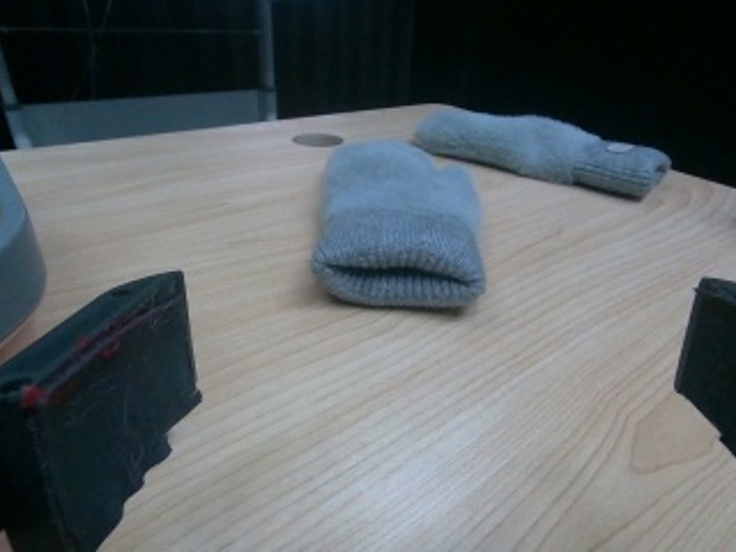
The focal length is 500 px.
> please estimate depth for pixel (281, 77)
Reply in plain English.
Roughly 165.3 centimetres.
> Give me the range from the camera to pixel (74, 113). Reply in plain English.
133.7 centimetres.
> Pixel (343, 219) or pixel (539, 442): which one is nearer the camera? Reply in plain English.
Pixel (539, 442).
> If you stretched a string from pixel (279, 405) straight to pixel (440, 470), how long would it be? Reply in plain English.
Around 6.2 centimetres.
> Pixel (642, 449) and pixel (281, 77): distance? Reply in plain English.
I get 168.9 centimetres.
